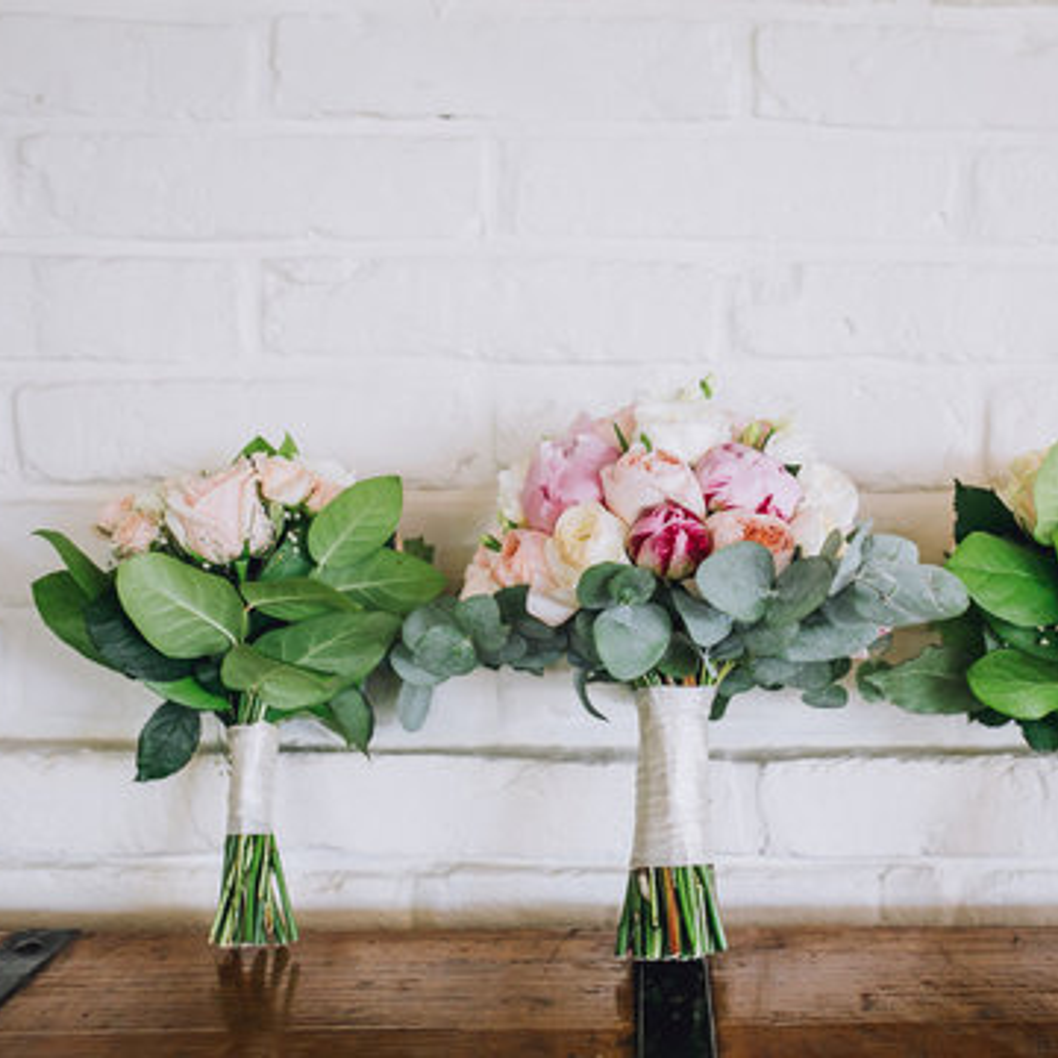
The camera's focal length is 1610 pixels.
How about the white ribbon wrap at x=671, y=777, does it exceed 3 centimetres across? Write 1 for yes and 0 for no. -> 1
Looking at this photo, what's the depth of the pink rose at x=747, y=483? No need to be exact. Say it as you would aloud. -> Ninety-two centimetres.
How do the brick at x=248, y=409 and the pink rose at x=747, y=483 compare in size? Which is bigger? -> The brick.
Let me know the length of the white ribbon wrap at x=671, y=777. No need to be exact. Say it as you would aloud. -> Eleven centimetres.
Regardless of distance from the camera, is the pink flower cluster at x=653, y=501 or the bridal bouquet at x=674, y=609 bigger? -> The bridal bouquet.
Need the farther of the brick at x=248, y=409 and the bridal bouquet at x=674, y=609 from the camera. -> The brick.
